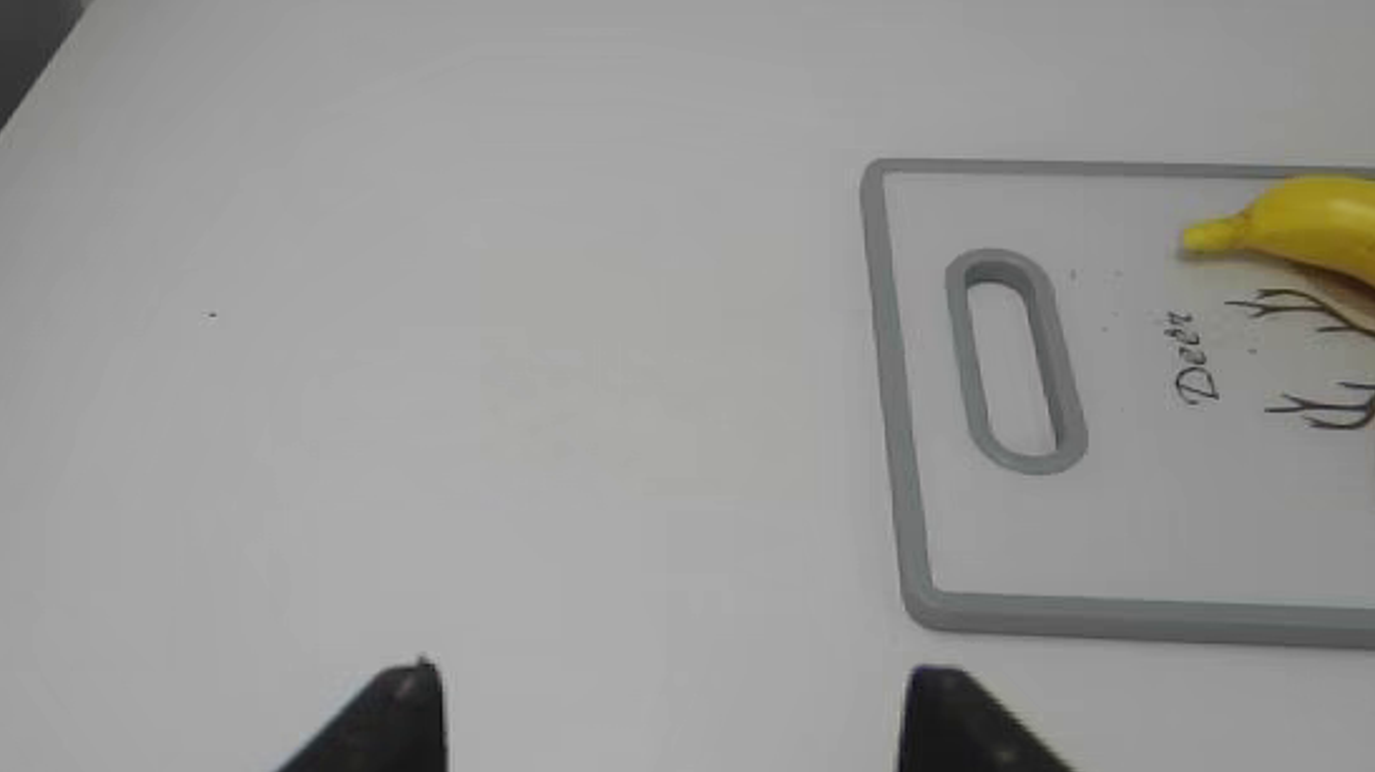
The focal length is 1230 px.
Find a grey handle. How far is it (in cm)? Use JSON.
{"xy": [1001, 267], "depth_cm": 48.4}
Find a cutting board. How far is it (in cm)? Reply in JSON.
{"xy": [1152, 443], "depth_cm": 42.7}
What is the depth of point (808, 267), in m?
0.493
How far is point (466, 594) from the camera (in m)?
0.396
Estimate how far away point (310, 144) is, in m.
0.547
